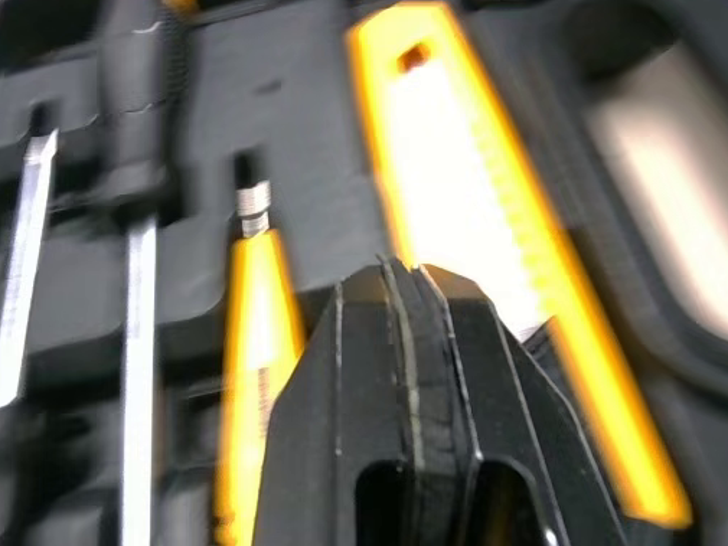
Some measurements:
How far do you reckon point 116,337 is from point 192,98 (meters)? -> 0.073 metres
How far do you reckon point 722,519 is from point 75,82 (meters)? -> 0.185 metres
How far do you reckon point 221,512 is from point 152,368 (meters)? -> 0.034 metres
